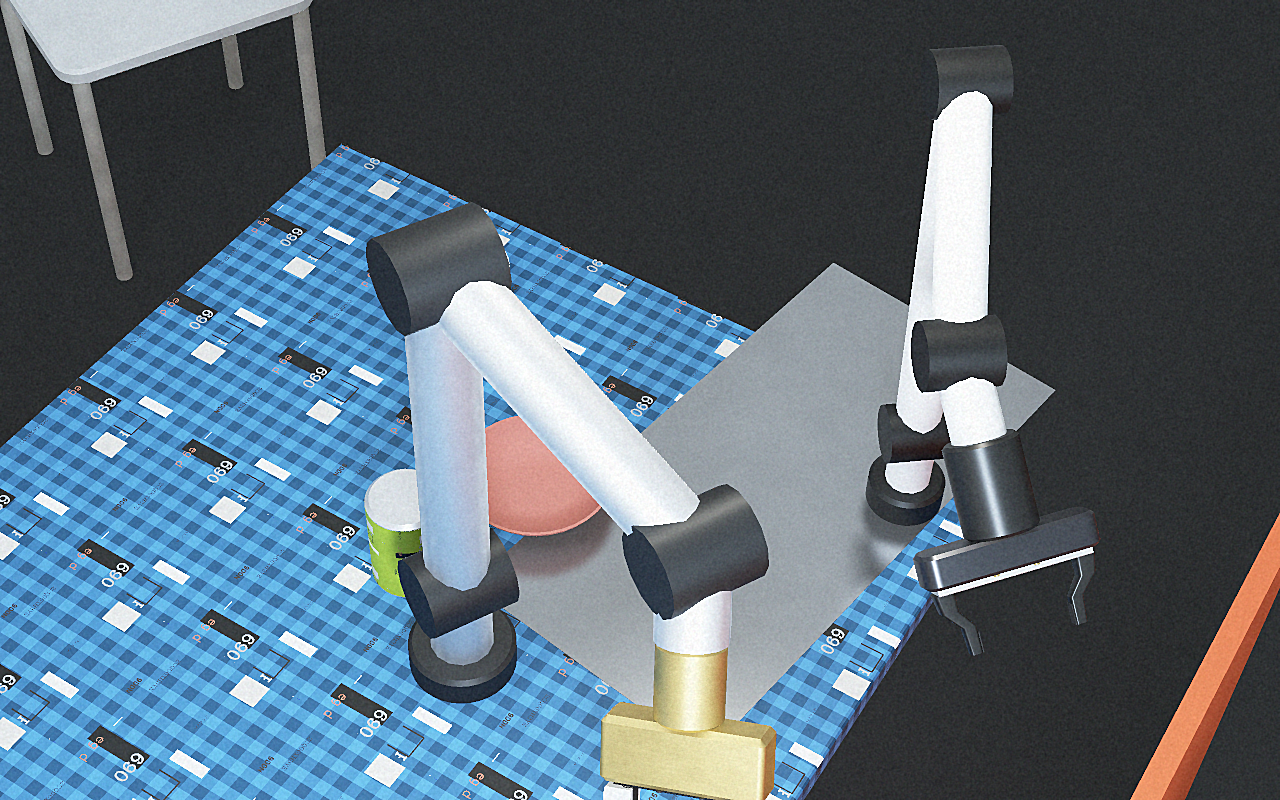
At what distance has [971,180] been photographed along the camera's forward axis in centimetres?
160.1

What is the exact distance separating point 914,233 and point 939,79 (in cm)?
198.5

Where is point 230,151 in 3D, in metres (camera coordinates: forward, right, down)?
(3.683, -0.758, -0.460)

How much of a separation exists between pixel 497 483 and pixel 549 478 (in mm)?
52

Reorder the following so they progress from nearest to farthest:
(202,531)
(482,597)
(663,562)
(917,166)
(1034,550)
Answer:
(663,562)
(1034,550)
(482,597)
(202,531)
(917,166)

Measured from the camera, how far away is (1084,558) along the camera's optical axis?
1596 millimetres

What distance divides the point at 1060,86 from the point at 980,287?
95.37 inches

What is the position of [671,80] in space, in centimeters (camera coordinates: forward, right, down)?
(385.8, 6.1, -61.9)

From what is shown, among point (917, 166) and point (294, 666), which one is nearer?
point (294, 666)

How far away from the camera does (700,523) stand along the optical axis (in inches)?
56.95

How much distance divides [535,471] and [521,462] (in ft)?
0.060

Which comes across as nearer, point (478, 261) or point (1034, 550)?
point (478, 261)

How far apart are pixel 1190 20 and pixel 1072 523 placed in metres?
2.712

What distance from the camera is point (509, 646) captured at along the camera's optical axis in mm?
1812

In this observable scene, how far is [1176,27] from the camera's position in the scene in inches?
158.09

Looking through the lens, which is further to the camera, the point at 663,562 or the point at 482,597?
the point at 482,597

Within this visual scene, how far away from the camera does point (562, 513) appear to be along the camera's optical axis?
1.956 metres

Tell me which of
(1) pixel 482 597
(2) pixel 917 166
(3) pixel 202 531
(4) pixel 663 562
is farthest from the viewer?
(2) pixel 917 166

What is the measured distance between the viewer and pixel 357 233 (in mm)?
2221

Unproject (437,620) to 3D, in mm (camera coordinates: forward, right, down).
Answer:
(1710, -174, 190)

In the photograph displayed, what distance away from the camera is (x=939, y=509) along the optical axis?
1979 millimetres

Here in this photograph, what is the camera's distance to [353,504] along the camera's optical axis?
6.438 ft

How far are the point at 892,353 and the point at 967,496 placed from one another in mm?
564
